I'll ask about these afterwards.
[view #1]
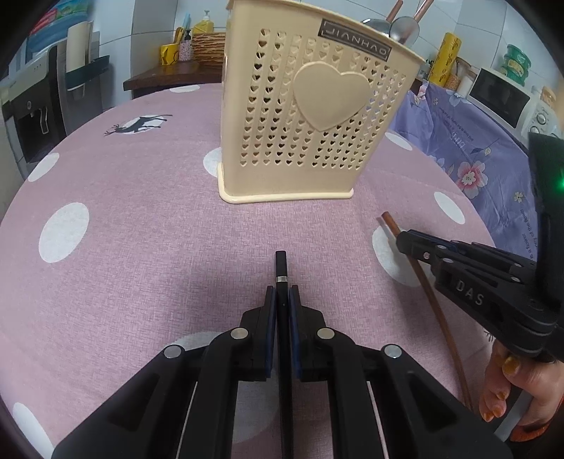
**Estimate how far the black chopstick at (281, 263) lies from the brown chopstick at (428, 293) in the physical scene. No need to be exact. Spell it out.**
Thirteen centimetres.

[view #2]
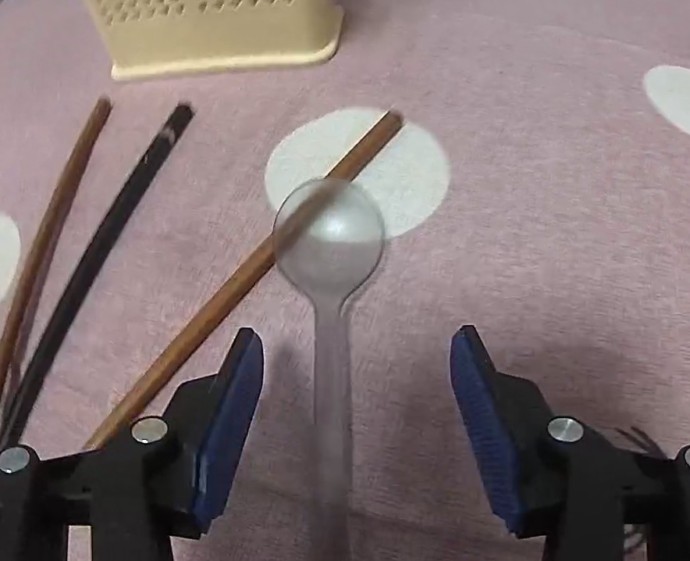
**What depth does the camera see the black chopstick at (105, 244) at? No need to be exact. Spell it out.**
Seventeen centimetres.

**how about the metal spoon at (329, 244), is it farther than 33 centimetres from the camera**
No.

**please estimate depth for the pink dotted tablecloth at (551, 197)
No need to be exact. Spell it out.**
Sixteen centimetres.

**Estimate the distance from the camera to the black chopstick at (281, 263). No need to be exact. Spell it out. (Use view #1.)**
Fourteen centimetres.

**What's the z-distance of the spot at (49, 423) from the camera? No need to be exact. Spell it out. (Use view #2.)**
Fourteen centimetres.

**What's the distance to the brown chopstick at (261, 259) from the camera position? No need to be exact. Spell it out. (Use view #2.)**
Sixteen centimetres.

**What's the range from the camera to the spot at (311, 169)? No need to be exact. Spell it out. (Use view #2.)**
Eighteen centimetres.

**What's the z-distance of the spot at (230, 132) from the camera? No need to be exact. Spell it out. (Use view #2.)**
Twenty centimetres.

